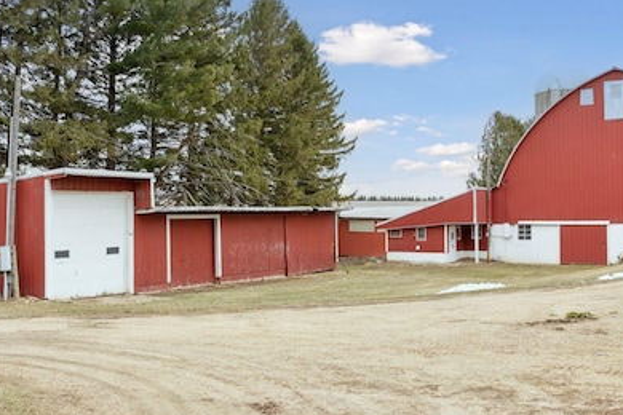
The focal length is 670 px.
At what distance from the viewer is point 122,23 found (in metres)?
23.9

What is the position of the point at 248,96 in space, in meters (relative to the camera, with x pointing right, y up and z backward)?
(-2.92, 5.14, -31.15)

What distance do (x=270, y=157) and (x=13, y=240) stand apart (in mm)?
17012

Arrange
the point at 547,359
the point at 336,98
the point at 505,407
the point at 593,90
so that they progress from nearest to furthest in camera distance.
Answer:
the point at 505,407 → the point at 547,359 → the point at 593,90 → the point at 336,98

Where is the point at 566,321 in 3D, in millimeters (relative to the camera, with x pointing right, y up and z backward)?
(3928, -1760, -10405)

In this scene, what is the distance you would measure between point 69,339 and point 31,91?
14269 mm

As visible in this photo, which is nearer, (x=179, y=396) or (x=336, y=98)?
(x=179, y=396)

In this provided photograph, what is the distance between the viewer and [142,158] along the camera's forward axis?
82.6 ft

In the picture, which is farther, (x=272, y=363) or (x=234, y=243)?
(x=234, y=243)

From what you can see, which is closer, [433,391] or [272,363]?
[433,391]

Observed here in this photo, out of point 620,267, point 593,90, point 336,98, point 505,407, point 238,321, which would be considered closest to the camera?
point 505,407

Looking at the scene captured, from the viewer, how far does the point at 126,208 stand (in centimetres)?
1873

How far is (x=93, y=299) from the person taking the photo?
1714cm

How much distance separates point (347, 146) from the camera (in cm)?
3695

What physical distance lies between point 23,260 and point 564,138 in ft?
79.7

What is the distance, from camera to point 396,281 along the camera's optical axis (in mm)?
21464

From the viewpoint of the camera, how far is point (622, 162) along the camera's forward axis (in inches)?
1179

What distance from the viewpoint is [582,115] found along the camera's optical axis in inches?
1214

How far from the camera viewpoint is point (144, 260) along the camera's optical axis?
19.5m

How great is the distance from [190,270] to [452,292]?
911cm

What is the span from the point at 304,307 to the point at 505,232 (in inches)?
859

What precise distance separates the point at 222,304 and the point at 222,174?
508 inches

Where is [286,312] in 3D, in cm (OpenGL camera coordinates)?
(-48, -205, -1322)
